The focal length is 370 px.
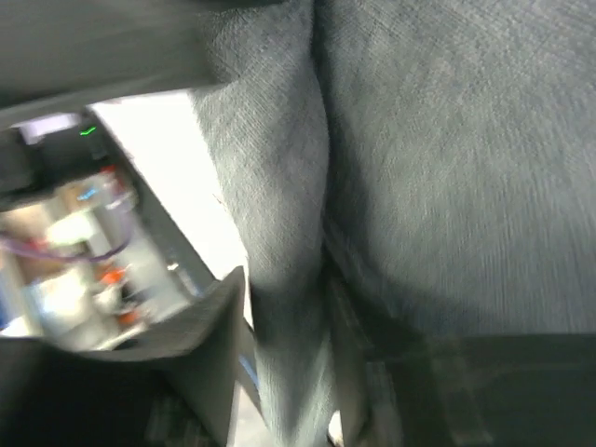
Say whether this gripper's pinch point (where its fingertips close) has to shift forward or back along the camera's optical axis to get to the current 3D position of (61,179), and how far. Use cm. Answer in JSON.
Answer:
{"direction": "forward", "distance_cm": 27.1}

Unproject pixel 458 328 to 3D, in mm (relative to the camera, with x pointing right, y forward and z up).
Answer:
(50, 115, -33)

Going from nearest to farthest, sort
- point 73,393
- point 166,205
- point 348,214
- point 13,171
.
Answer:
1. point 73,393
2. point 348,214
3. point 166,205
4. point 13,171

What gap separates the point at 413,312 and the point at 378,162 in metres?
0.05

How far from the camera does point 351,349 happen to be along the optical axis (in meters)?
0.07

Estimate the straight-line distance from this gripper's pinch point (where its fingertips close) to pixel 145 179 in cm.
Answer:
25.0

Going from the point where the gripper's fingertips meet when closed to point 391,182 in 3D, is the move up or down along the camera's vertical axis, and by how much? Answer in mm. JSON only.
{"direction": "up", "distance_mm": 33}

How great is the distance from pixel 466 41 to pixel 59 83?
0.09 meters

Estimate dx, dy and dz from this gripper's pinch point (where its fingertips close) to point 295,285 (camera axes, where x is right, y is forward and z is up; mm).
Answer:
(4, -20, -1)

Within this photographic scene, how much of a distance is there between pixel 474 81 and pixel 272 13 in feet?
0.18

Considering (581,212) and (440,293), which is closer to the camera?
(581,212)

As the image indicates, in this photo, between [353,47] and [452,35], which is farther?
[353,47]

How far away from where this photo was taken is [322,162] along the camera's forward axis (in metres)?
0.12

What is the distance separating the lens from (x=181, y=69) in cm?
6.8

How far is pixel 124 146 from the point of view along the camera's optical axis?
0.36 metres

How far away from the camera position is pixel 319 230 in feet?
0.42

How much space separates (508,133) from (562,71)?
1.6cm

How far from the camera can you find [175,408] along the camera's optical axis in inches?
2.49

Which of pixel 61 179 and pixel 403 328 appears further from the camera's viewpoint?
pixel 61 179

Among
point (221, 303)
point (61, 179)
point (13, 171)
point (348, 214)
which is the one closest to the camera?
point (221, 303)

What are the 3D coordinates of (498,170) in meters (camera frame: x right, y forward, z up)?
(0.048, 0.088, 0.013)

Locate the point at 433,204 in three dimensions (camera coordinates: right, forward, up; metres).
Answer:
(0.038, 0.106, 0.006)

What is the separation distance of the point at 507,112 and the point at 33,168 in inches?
18.55

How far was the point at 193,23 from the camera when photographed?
63mm

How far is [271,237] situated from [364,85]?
0.181 ft

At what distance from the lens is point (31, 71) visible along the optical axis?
7.3cm

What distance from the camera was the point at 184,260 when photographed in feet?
1.14
